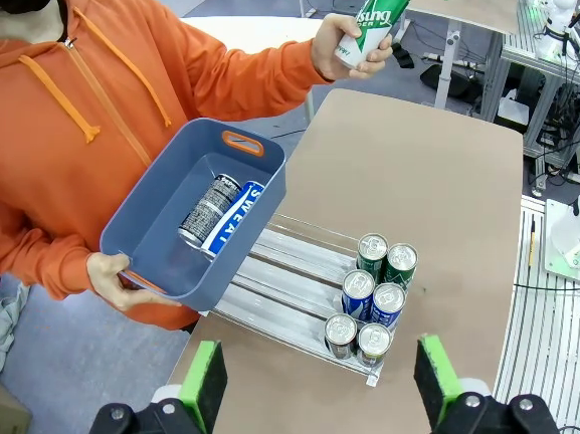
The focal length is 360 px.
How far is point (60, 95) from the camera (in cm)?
38.5
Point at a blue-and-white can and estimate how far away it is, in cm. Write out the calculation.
Location: (213, 244)
Edges: (206, 254), (257, 183)
Span in pixels = sqrt((257 - 206)^2 + (254 - 183)^2) = 87 px
Actual span ≈ 13.3 cm
Distance from the camera = focal length * actual span / span in pixels = 360 * 13.3 / 87 = 55.0 cm
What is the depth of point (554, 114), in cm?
186.1
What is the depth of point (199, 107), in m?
0.661
